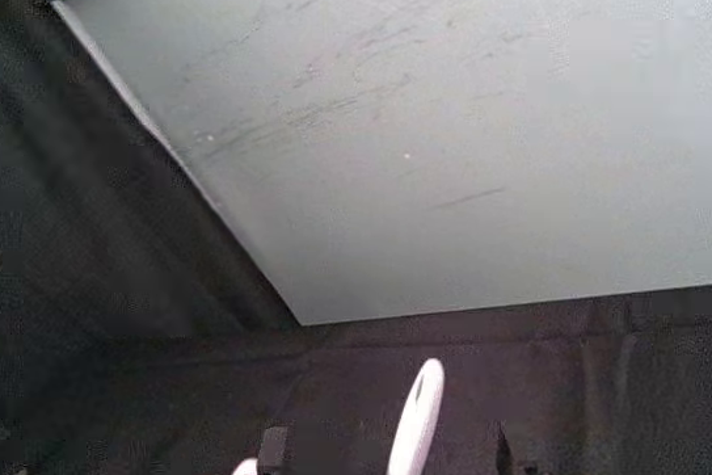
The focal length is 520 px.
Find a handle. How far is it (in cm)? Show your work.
Pixel: (416, 431)
Endpoints: (392, 450), (425, 459)
Size in pixels = √((425 - 392)² + (459 - 450)²) = 34 px
Physical size ≈ 1.1 cm
Distance from the camera = focal length · physical size / size in pixels = 520 · 1.1 / 34 = 16.8 cm
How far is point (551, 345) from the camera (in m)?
0.363
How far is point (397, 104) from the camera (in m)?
0.696
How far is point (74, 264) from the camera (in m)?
0.880
